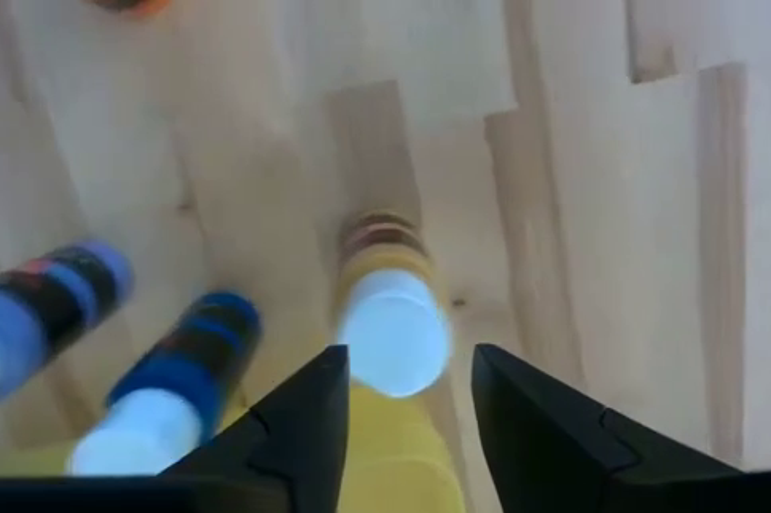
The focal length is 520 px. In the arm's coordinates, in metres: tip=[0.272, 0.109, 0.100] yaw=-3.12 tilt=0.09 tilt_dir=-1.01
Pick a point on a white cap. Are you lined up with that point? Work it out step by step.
White cap: pixel (392, 332)
Where the gripper would land: (421, 349)
Gap right in the image ≈ -0.007 m
Gap up in the image ≈ 0.004 m
Image right, in the arm's axes = (cos(yaw), sin(yaw)) = (cos(-3.12), sin(-3.12)) = (-1.000, -0.022)
Image up, in the arm's axes = (-sin(yaw), cos(yaw)) = (0.022, -1.000)
Move = gap right × image right + gap up × image up = -0.007 × (-1.000, -0.022) + 0.004 × (0.022, -1.000) = (0.007, -0.004) m
New position = tip + move = (0.272, 0.109) + (0.007, -0.004) = (0.279, 0.105) m
Distance to move = √(0.007² + (-0.004)²) = 0.008 m
Lined up (within 0.02 m)? 0.008 < 0.02, so yes
